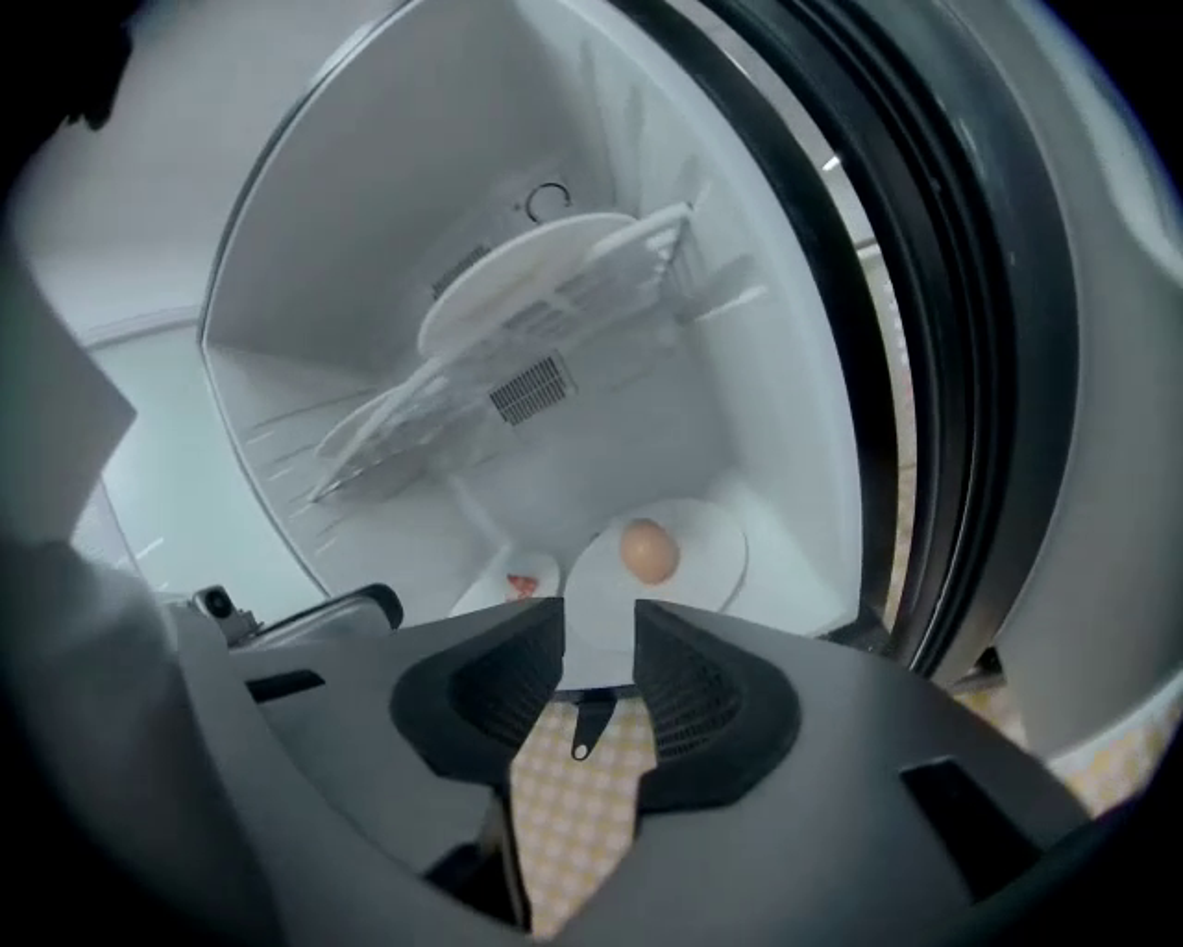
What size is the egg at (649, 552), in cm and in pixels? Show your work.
True size ≈ 5.1 cm
Opposite edges: (625, 528), (672, 575)
Apparent size = √((672 − 625)² + (575 − 528)²) = 66 px
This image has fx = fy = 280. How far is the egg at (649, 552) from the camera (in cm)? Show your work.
Depth = focal length × true size ÷ apparent size = 280 × 5.1 ÷ 66 = 21.6 cm
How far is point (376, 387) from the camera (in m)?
0.303
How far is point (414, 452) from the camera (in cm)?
33.2
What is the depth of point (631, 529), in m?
0.217
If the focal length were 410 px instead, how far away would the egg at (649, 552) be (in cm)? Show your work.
Depth = focal length × true size ÷ apparent size = 410 × 5.1 ÷ 66 = 31.7 cm
